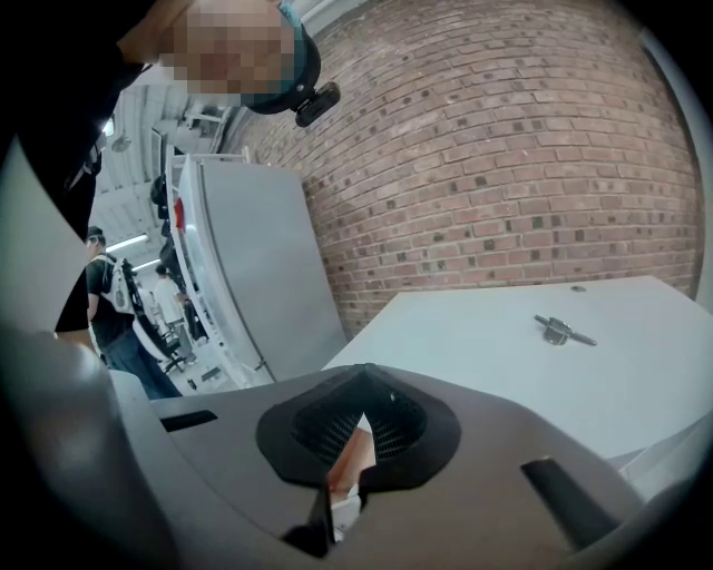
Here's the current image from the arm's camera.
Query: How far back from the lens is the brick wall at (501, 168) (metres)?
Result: That's 0.416 m.
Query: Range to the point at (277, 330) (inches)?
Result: Estimated at 26.4 in.
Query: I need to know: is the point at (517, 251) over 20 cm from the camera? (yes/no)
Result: yes
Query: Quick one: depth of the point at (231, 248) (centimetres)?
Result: Close to 52.1 cm.
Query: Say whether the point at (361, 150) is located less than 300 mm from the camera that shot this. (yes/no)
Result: no
